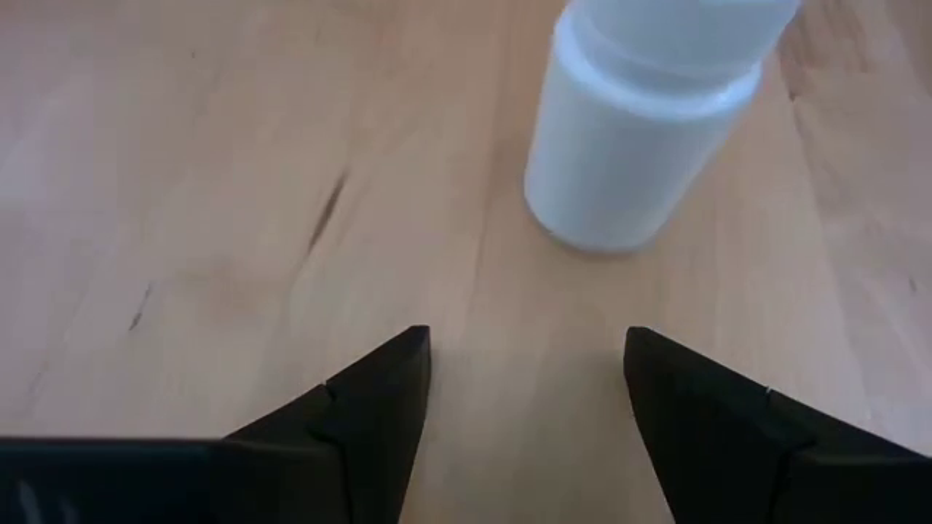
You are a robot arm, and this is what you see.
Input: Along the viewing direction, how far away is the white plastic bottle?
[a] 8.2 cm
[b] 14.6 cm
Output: [a] 8.2 cm
